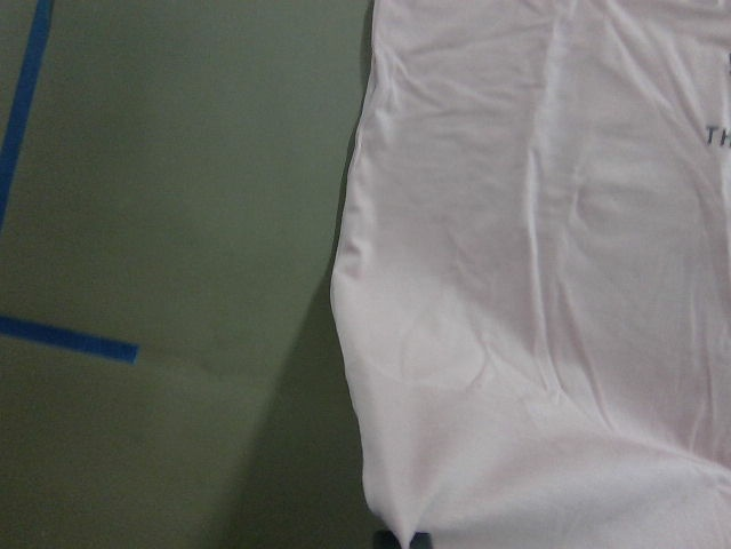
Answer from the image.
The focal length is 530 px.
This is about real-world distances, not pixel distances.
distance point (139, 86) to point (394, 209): 157 millimeters
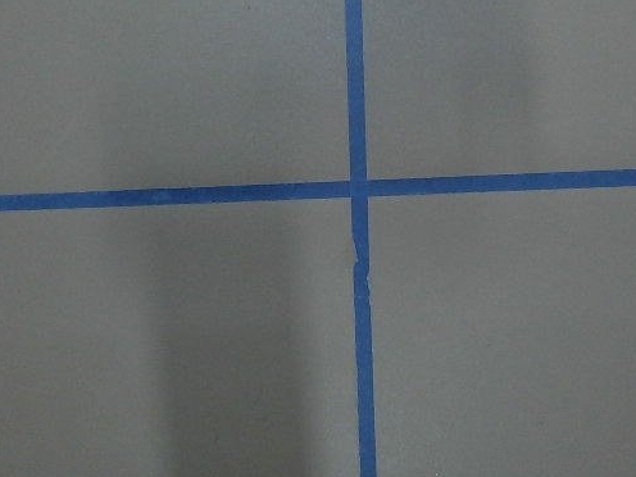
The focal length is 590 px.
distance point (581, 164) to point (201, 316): 247 millimeters
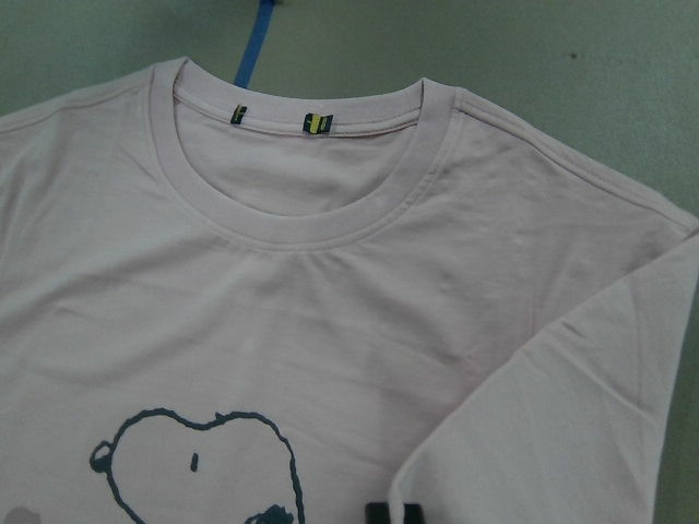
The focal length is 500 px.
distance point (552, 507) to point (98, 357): 240 millimeters
